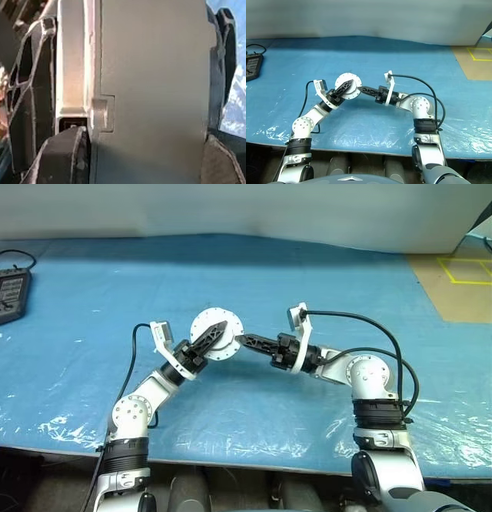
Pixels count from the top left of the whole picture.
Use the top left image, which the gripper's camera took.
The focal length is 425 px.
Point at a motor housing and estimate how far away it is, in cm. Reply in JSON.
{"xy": [147, 68], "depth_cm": 8.9}
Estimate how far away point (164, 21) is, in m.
0.09
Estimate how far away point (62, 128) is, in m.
0.11
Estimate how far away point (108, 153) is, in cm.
9.2
